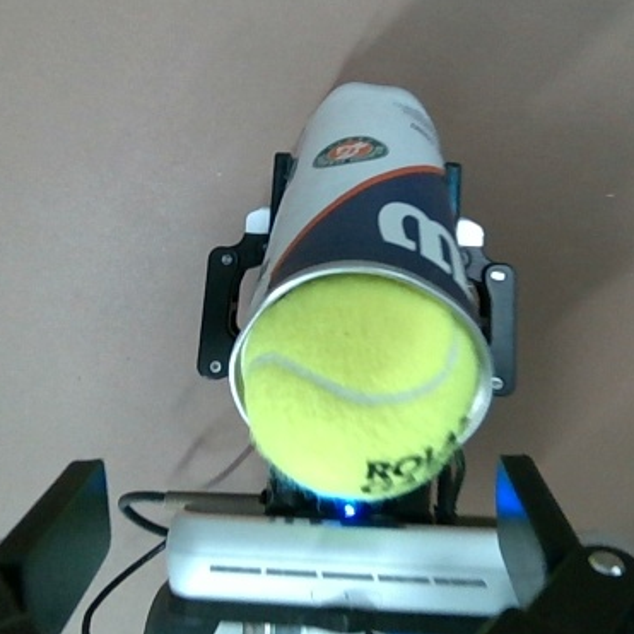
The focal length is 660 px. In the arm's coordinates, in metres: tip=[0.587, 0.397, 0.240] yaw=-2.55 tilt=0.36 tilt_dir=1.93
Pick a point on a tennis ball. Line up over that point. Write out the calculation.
Tennis ball: at (361, 405)
Going straight down, the gripper lands at: (307, 445)
Offset right in the image: about 0.014 m
Offset up in the image: about 0.011 m
Image right, in the arm's axes = (cos(yaw), sin(yaw)) = (cos(-2.55), sin(-2.55)) = (-0.830, -0.558)
Image up, in the arm's axes = (-sin(yaw), cos(yaw)) = (0.558, -0.830)
Move = offset right * image right + offset up * image up = 0.014 * (-0.830, -0.558) + 0.011 * (0.558, -0.830) = (-0.005, -0.017) m
New position = tip + move = (0.587, 0.397) + (-0.005, -0.017) = (0.582, 0.380) m
Distance to move = sqrt((-0.005)^2 + (-0.017)^2) = 0.018 m
Lined up to begin with (within 0.02 m)? 0.018 < 0.02, so yes
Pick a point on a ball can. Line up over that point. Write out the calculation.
Ball can: at (371, 211)
Going straight down, the gripper lands at: (307, 445)
Offset right in the image: about 0.013 m
Offset up in the image: about 0.042 m
Image right, in the arm's axes = (cos(yaw), sin(yaw)) = (cos(-2.55), sin(-2.55)) = (-0.830, -0.558)
Image up, in the arm's axes = (-sin(yaw), cos(yaw)) = (0.558, -0.830)
Move = offset right * image right + offset up * image up = 0.013 * (-0.830, -0.558) + 0.042 * (0.558, -0.830) = (0.013, -0.042) m
New position = tip + move = (0.587, 0.397) + (0.013, -0.042) = (0.600, 0.355) m
Distance to move = sqrt(0.013^2 + (-0.042)^2) = 0.044 m
Lined up to begin with (within 0.02 m)? 0.044 >= 0.02, so no
